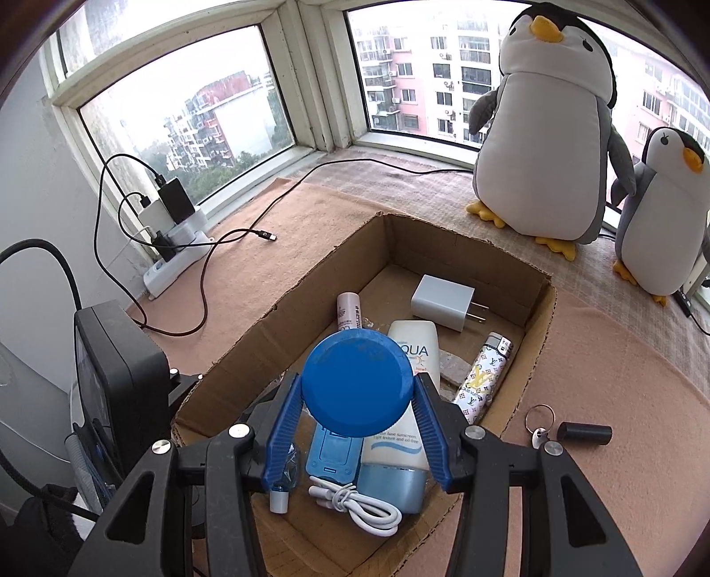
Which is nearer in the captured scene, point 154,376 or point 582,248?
point 154,376

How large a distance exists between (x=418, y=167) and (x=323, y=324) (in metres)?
0.33

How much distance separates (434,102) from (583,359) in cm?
44.8

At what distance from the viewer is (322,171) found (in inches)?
18.03

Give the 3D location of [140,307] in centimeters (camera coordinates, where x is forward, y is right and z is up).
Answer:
(28.9, -29.5, 0.1)

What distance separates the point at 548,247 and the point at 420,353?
0.23 m

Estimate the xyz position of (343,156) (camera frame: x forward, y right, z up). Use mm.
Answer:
(483, -26, 299)

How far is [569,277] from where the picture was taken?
23.8cm

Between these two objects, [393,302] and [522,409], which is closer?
[522,409]

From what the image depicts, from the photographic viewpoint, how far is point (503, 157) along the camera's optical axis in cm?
23.9

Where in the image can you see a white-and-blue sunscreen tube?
[406,417]

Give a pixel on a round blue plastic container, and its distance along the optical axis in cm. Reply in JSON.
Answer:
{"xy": [357, 382], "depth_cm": 10.9}

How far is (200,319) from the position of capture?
11.46 inches

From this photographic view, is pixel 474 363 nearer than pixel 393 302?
Yes

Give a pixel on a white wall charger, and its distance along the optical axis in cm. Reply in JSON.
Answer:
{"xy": [444, 302], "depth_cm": 21.2}

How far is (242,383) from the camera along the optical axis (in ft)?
0.65

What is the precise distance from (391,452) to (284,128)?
589 millimetres

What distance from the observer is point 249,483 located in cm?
6.1

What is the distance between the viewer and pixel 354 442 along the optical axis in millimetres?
177

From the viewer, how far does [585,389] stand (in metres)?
0.17

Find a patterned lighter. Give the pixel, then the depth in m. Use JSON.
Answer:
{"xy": [484, 377], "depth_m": 0.179}

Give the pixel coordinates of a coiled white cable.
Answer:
[355, 506]
